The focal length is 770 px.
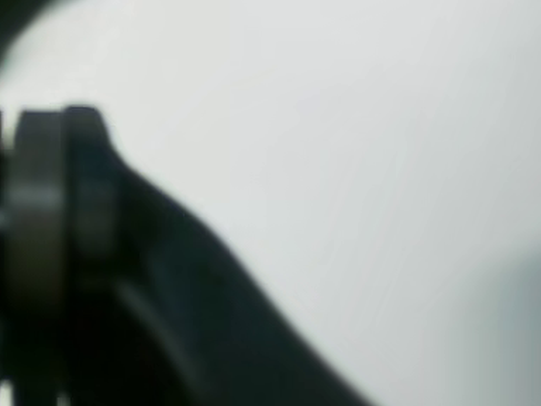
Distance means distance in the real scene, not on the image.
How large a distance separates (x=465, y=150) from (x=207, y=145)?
0.219 ft

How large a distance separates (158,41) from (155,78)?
0.01 m

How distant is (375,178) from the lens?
22.3 cm

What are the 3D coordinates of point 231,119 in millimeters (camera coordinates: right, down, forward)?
(-12, -24, 227)

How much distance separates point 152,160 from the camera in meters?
0.23

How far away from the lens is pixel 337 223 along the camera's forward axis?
222 millimetres

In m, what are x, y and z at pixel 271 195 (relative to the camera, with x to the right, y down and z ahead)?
(-0.001, -0.002, 0.224)

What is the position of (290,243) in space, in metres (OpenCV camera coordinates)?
(0.004, 0.011, 0.221)

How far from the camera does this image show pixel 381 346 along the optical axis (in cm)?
21.6

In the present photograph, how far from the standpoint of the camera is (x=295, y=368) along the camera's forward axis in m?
0.07

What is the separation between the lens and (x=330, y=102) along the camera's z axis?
0.23 metres

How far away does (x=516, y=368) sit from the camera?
215 mm

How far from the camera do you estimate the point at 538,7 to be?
229mm

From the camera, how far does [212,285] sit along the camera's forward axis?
8.2 cm
